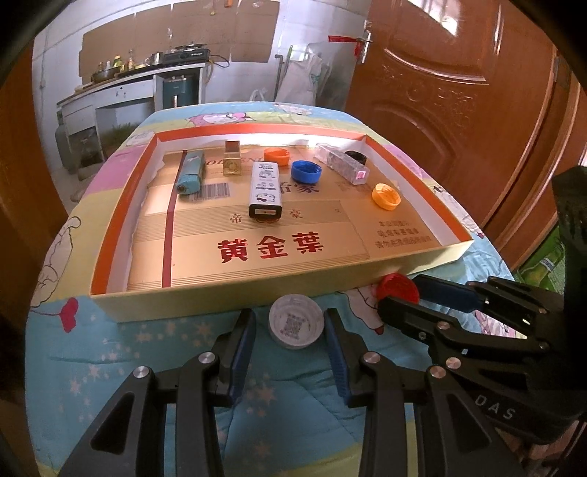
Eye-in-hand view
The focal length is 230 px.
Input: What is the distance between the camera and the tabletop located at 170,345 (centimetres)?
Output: 10.4cm
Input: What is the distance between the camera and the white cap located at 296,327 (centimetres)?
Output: 11.9cm
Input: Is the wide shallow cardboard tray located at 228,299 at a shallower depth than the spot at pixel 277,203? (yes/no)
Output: yes
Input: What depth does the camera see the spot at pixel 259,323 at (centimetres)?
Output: 12.3cm
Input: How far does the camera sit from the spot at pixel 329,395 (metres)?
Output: 0.103m
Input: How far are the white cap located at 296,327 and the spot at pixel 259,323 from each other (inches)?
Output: 0.8in
